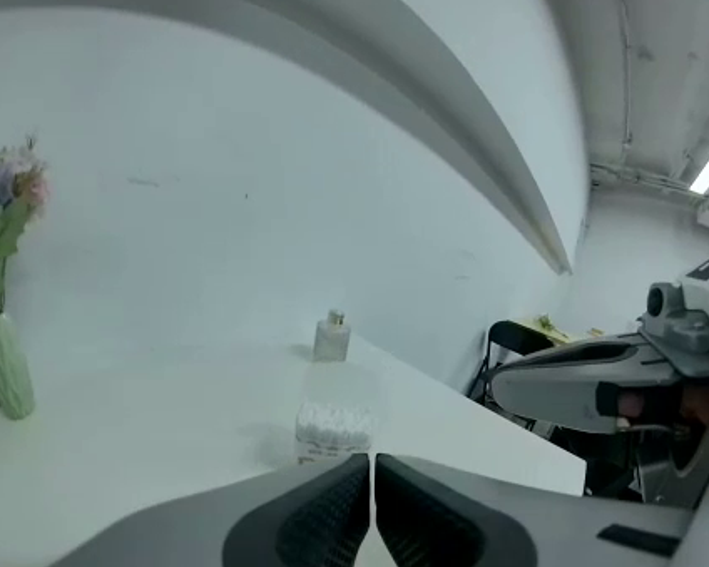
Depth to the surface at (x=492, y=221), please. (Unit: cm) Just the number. 112.3
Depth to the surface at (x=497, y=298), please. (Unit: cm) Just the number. 138.3
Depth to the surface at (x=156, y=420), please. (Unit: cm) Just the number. 23.4
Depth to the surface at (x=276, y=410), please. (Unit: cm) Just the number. 31.0
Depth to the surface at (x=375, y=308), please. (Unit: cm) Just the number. 72.0
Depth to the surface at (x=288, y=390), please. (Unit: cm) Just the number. 36.3
